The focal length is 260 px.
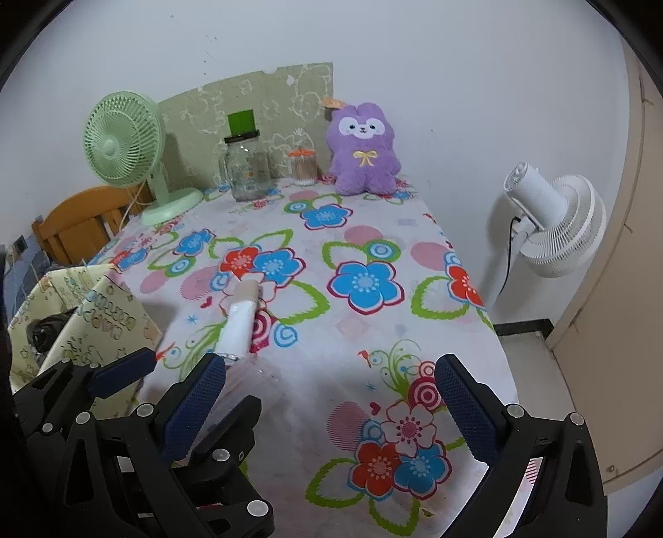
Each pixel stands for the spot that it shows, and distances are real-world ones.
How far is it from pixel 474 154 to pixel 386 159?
0.947 feet

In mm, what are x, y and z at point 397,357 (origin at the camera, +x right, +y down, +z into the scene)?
(56, 61, 200)

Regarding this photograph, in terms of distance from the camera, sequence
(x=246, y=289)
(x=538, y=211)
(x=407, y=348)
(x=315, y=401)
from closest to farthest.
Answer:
(x=315, y=401) < (x=407, y=348) < (x=246, y=289) < (x=538, y=211)

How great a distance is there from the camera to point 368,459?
0.14 m

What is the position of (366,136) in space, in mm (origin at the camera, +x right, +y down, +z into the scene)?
(70, -279, 423)

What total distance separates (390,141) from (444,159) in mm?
187

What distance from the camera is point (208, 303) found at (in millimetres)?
263

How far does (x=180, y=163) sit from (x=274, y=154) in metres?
0.27

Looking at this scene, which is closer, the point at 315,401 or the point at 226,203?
the point at 315,401

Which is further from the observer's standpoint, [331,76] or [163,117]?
[163,117]

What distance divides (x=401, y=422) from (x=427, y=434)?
0.02 meters

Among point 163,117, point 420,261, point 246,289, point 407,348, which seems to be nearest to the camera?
point 407,348

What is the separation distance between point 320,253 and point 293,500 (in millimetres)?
267

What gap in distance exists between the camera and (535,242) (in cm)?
45.3

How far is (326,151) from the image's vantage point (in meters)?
0.55

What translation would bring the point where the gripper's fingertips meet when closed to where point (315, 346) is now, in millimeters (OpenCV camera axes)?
(-13, 17, 85)

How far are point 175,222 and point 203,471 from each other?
50.9cm

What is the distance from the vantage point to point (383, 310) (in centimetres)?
24.1

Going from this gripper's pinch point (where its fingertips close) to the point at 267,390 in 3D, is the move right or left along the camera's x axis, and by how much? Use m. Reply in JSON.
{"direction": "left", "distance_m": 0.049}

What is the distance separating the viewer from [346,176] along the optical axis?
442mm

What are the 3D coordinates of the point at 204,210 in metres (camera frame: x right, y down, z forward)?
(-0.261, -0.154, 0.477)

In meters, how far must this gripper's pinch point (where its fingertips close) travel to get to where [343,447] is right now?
0.08

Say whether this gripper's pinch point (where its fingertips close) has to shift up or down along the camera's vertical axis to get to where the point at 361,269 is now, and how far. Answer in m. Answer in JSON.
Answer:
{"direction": "up", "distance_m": 0.052}

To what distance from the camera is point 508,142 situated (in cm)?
47.0

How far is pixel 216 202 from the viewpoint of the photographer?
50.7 centimetres

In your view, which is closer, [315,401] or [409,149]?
[315,401]

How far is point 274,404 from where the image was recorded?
0.17 meters
